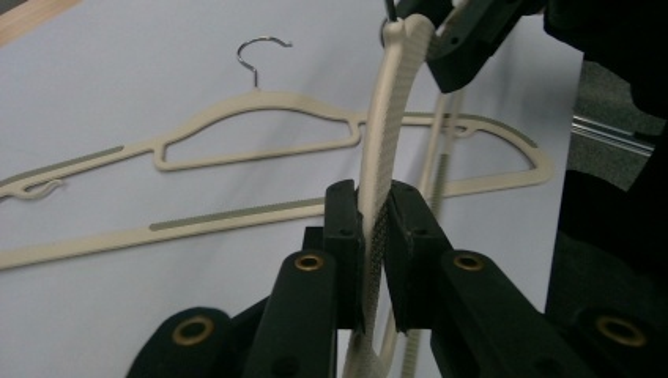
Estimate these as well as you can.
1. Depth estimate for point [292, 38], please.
13 in or so.
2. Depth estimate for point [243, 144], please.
10 in or so.
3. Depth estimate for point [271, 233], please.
9 in or so.
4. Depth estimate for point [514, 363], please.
2 in or so.
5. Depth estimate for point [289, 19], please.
14 in or so.
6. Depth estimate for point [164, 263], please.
8 in or so.
